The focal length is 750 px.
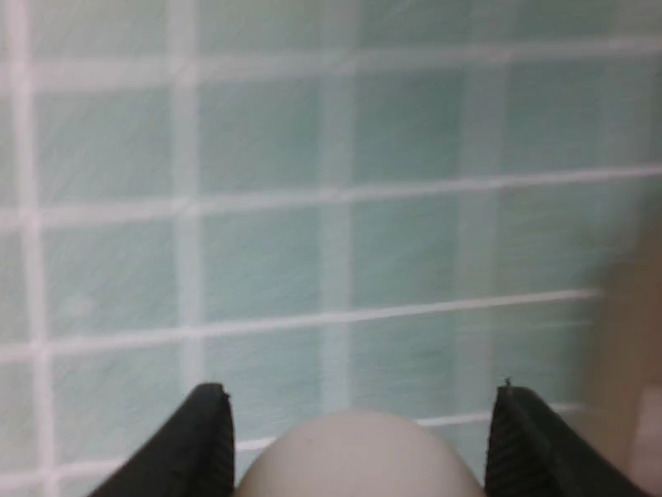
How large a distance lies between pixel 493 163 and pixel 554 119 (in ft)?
0.076

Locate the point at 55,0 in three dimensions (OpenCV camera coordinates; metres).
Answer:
(-0.078, -0.071, 0.217)

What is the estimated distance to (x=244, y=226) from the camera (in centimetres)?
23.3

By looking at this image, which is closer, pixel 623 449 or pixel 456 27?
pixel 456 27

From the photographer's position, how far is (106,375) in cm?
23.7

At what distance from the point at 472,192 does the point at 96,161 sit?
11.6cm

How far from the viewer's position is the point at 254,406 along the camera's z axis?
242 mm

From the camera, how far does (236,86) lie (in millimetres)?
225

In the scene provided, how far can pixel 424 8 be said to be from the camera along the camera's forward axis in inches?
8.82

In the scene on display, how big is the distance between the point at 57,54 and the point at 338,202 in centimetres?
9.2

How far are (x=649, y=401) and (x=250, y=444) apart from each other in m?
0.134

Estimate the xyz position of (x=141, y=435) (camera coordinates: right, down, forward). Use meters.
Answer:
(-0.060, 0.060, 0.241)

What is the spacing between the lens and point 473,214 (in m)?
0.237

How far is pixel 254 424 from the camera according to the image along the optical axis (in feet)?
0.798

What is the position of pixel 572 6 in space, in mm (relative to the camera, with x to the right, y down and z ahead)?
(73, -73, 227)

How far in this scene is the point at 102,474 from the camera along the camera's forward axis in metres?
0.241

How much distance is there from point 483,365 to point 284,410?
0.067 m

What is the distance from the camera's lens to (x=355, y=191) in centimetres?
23.4

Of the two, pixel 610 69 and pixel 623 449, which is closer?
pixel 610 69

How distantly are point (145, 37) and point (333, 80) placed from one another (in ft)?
0.185

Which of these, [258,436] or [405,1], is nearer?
[405,1]
